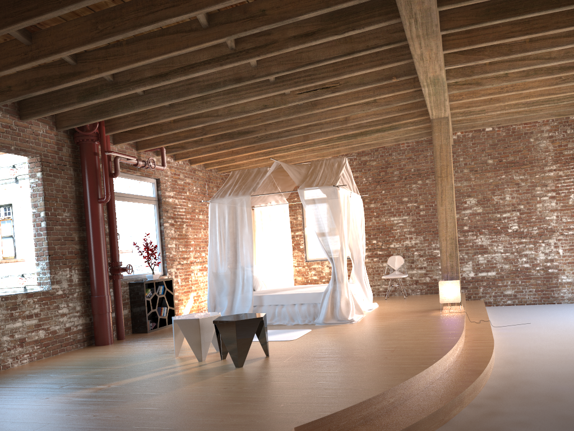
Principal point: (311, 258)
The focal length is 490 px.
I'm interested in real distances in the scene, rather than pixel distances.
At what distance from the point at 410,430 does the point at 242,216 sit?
5.24m

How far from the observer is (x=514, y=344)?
660cm

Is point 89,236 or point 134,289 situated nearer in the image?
point 89,236

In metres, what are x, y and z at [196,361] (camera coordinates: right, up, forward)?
(-1.30, -1.16, 5.59)

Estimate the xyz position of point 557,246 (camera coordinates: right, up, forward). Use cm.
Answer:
(492, 24, 990)

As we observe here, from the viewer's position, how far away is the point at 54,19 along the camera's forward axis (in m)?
4.60

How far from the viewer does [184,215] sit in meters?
9.90

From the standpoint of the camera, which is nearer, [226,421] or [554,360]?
[226,421]

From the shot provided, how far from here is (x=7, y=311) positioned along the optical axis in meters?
5.98

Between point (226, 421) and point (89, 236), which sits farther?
point (89, 236)

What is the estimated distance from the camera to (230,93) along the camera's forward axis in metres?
6.73

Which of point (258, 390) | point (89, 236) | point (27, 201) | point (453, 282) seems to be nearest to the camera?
point (258, 390)

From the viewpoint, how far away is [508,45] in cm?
621

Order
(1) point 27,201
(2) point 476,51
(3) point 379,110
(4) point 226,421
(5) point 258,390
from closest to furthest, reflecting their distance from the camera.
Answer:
1. (4) point 226,421
2. (5) point 258,390
3. (2) point 476,51
4. (3) point 379,110
5. (1) point 27,201

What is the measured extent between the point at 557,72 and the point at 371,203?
469cm

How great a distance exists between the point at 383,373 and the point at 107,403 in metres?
2.37

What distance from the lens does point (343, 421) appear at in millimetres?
3532

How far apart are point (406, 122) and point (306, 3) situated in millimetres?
5285

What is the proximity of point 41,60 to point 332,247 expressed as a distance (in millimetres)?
4477

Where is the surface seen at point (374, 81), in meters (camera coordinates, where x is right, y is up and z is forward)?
(0.85, 2.41, 6.73)

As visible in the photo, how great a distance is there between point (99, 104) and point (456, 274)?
5.86 m

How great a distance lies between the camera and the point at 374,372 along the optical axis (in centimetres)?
450

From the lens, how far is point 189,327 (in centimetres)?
555
